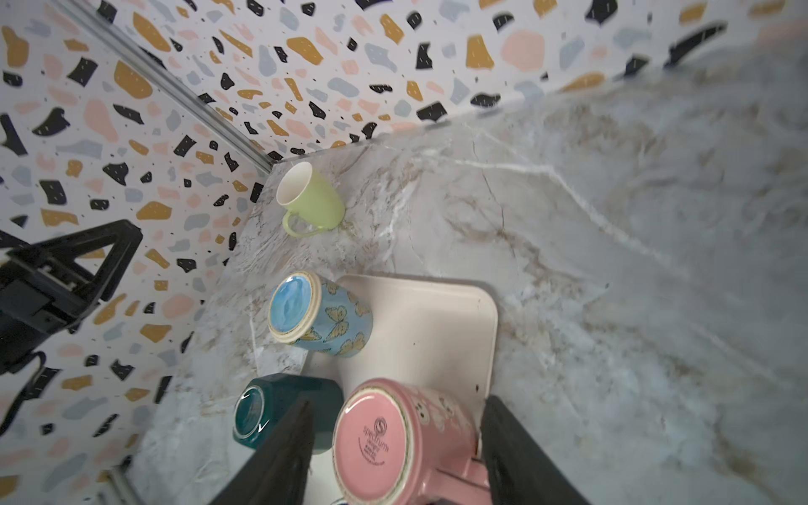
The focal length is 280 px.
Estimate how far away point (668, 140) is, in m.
0.32
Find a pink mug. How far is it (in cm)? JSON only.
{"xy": [405, 434], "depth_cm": 20.4}
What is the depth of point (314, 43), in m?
0.48
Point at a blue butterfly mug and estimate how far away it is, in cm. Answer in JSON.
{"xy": [321, 320], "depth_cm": 31.9}
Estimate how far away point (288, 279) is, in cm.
35.0
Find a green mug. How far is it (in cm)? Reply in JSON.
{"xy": [307, 195], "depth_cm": 45.9}
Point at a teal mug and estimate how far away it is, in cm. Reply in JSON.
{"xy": [270, 395], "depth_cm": 29.6}
